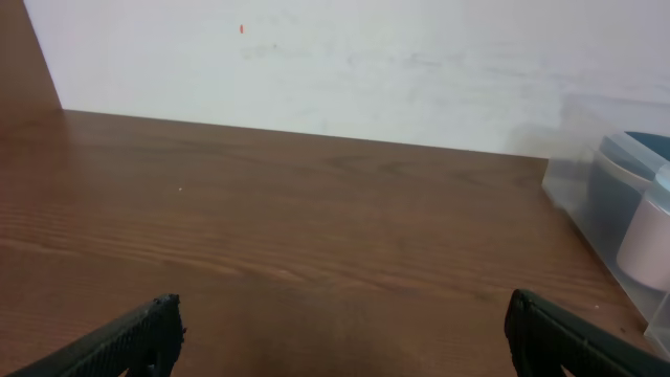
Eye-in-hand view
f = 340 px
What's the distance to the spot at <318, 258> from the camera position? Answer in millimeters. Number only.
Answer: 348
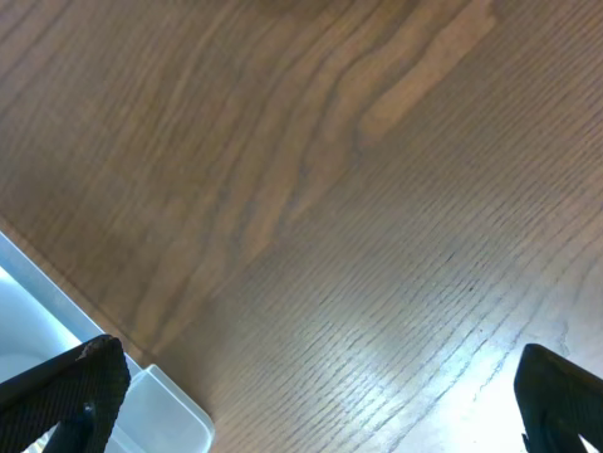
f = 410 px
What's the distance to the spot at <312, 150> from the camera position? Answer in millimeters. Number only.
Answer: 252
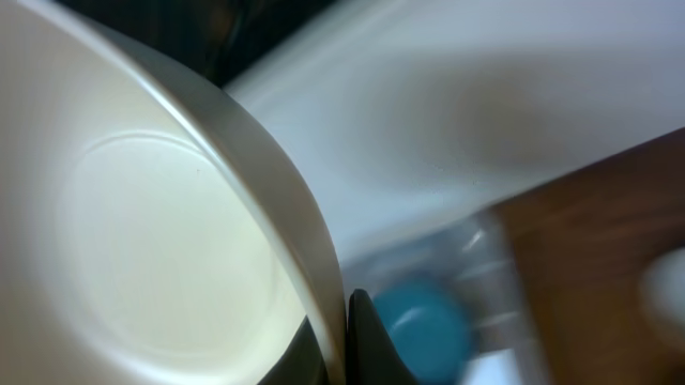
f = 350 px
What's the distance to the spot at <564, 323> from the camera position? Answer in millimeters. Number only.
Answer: 411
